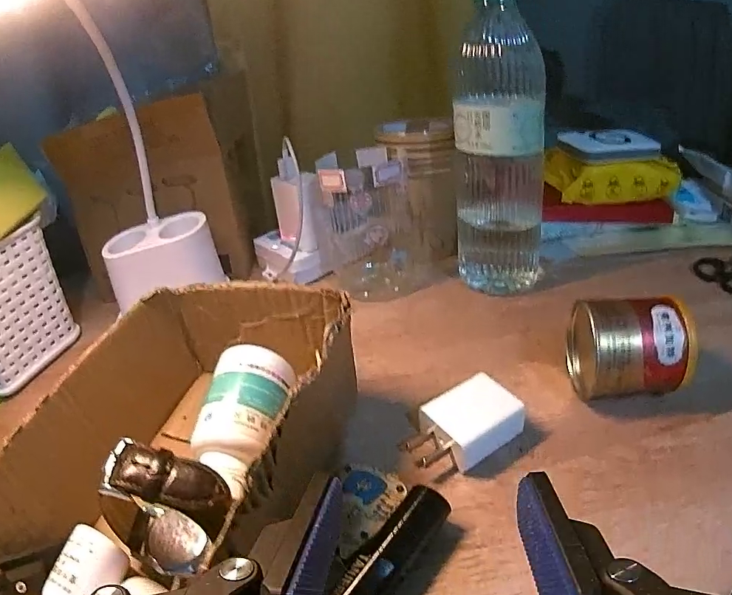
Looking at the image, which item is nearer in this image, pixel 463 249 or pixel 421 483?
pixel 421 483

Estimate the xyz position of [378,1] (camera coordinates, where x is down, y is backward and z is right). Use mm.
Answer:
(-284, -370, 1)

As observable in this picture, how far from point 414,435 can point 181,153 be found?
27.7 centimetres

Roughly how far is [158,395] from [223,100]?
24.0cm

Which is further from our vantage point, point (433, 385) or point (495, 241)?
point (495, 241)

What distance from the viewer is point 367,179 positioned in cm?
29.3

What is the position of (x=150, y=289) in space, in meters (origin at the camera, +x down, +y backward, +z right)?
(-0.011, -0.327, -0.168)

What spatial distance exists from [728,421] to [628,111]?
0.512m

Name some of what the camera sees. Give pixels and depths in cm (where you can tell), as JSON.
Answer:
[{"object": "glass jar", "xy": [414, 176]}, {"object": "white charger plug", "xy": [473, 431], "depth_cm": 19.9}, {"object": "water bottle", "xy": [499, 132]}, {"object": "tin can", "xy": [632, 346], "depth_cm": 19.9}, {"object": "box", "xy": [141, 353], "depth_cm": 24.0}]

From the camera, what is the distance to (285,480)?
157 millimetres

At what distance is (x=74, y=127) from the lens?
0.300 meters

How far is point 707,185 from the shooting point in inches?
16.19

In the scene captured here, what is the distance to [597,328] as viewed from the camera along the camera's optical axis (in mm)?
205

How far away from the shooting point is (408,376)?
0.269 m

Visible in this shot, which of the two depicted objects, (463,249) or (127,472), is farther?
(463,249)

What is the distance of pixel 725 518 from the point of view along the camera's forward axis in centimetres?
14.7

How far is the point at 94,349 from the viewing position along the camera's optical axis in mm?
210

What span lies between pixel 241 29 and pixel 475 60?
0.819 feet
